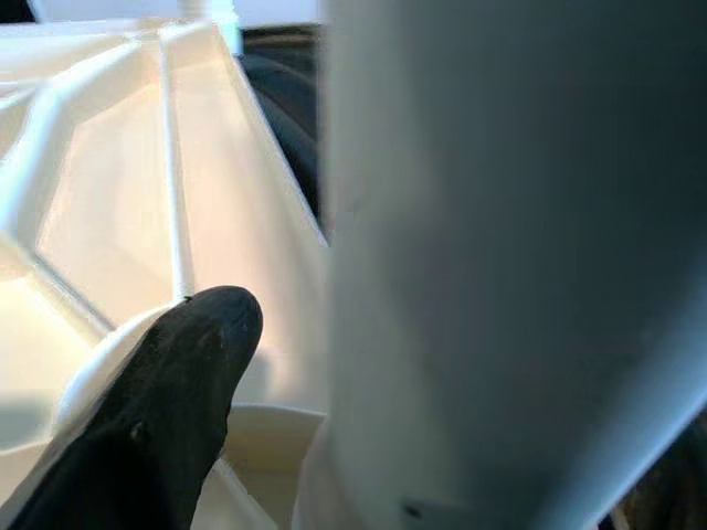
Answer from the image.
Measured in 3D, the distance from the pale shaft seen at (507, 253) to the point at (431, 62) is 3 cm.
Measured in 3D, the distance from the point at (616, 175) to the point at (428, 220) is 3 cm.
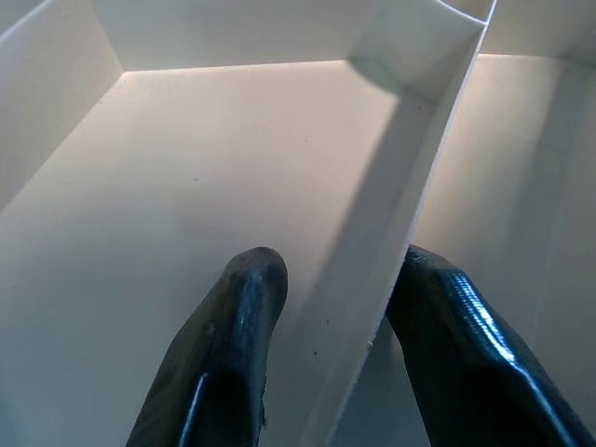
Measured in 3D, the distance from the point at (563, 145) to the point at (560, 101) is 2 cm.
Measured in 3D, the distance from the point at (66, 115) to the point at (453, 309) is 18 cm.
